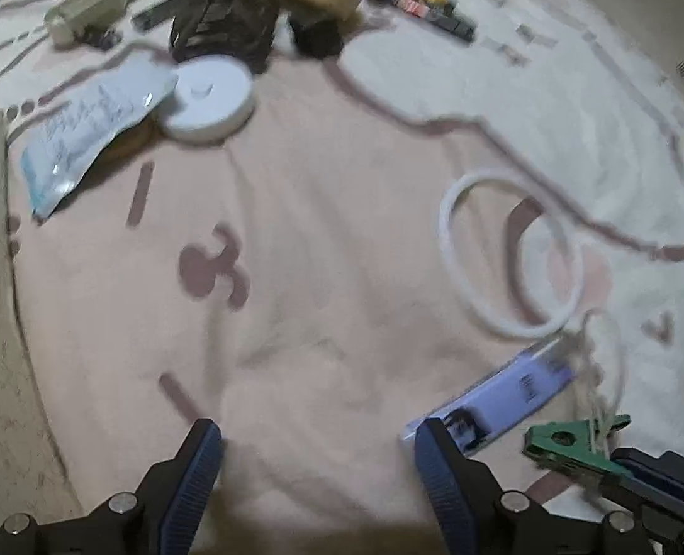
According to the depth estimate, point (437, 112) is 0.19m from the camera.
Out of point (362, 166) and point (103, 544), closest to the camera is point (103, 544).
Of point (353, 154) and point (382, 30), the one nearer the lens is point (353, 154).
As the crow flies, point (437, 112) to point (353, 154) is 0.06m.
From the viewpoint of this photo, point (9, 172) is 0.16m away.
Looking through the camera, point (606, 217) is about 0.19m away.
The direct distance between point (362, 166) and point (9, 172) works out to 0.20m.
